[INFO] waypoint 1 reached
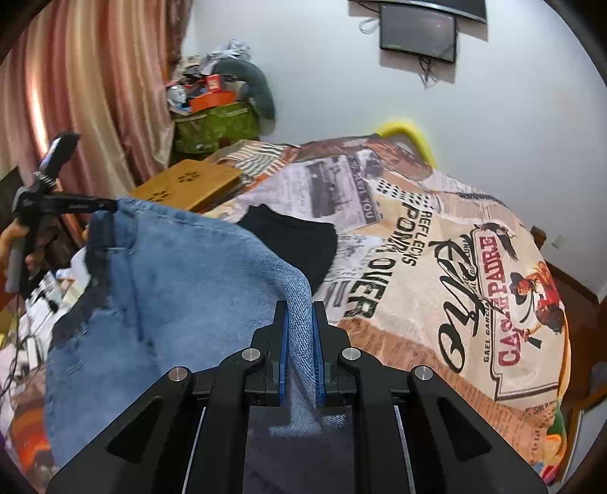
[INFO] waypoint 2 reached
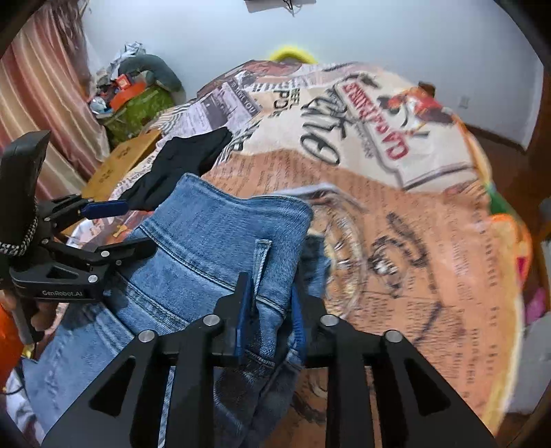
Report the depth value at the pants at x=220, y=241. approx. 14.9 cm
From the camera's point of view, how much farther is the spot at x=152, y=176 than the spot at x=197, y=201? approx. 25.9 cm
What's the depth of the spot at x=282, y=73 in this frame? approx. 51.9 cm
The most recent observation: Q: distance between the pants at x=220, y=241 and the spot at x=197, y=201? approx. 4.9 cm
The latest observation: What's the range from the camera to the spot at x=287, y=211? approx. 13.4 cm
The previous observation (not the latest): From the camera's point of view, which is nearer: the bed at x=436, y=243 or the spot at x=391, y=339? the spot at x=391, y=339
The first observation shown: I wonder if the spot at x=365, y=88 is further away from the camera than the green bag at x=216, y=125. no
